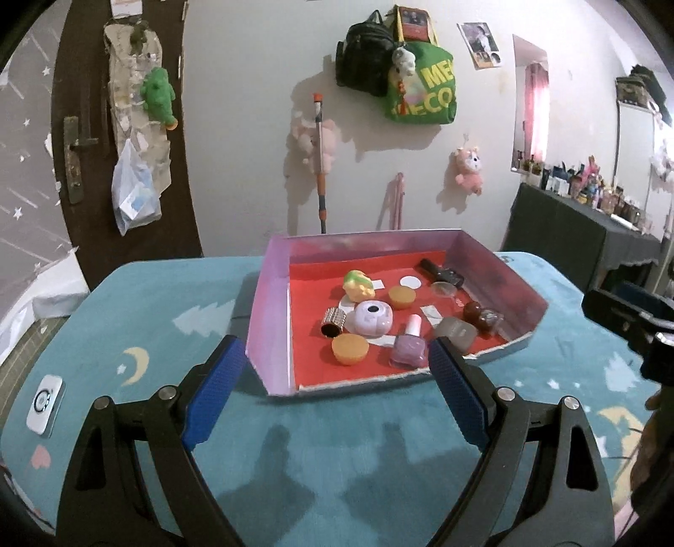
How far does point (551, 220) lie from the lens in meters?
0.957

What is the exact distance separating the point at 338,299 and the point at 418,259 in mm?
152

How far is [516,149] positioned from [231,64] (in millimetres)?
1549

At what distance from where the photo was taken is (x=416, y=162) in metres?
1.149

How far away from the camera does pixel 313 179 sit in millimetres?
1186

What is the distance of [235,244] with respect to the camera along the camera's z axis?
1338 millimetres

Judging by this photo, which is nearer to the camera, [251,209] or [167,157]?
[167,157]

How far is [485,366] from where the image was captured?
0.782 ft

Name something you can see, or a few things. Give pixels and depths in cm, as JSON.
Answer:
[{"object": "lilac round case", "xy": [373, 317], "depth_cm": 28.3}, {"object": "grey-brown case", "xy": [456, 332], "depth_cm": 26.4}, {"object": "red floor", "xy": [309, 298], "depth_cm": 35.3}, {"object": "glittery cylinder", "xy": [332, 322], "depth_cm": 27.7}, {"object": "yellow-green toy", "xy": [358, 285], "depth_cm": 32.8}, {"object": "purple nail polish bottle", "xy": [406, 349], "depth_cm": 24.5}]

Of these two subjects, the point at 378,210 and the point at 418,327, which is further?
the point at 378,210

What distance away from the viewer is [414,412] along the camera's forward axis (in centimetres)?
20.3

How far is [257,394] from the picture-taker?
0.729 feet

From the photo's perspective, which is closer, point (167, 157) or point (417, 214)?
point (167, 157)

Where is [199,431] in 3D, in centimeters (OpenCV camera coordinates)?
(-4.2, 5.0, 6.1)

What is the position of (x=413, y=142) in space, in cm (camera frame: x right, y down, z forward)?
(37.2, -59.9, 109.8)

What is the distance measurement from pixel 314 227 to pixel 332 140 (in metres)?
0.453

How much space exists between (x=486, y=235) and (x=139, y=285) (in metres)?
1.620

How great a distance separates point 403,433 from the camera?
7.31 inches
